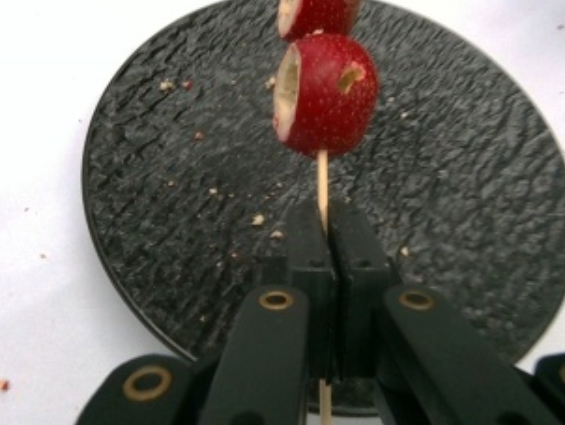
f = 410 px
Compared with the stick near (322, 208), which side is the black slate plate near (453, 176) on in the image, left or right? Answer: right
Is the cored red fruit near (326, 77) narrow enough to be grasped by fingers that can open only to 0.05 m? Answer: Yes.
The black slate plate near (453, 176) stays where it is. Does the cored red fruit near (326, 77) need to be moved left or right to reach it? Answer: right
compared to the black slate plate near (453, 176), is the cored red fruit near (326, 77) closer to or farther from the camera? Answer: closer
